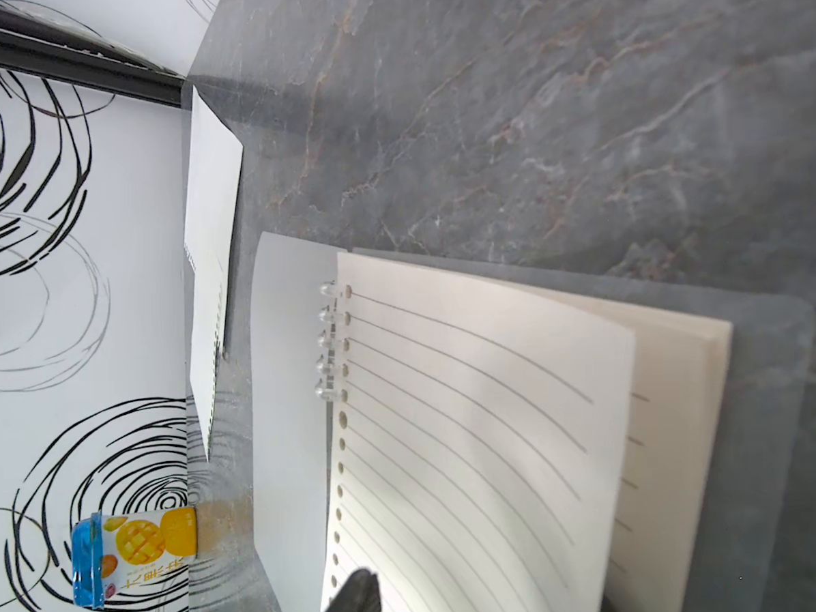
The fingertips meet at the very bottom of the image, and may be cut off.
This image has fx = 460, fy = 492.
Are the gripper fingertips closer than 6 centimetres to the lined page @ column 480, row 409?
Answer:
yep
